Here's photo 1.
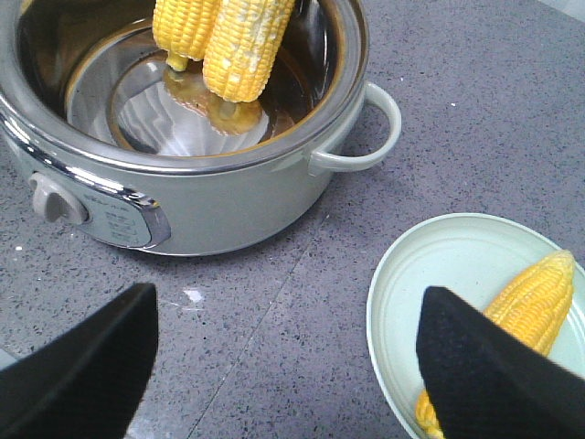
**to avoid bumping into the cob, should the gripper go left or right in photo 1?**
right

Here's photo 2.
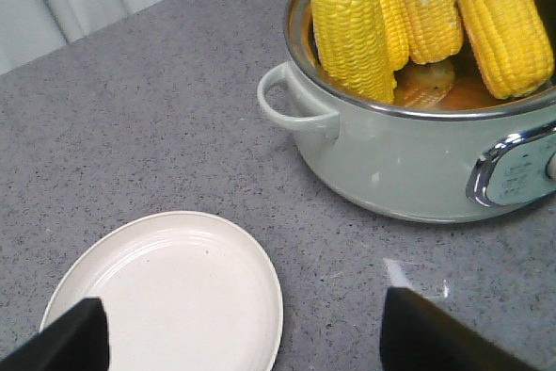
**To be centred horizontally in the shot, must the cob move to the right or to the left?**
left

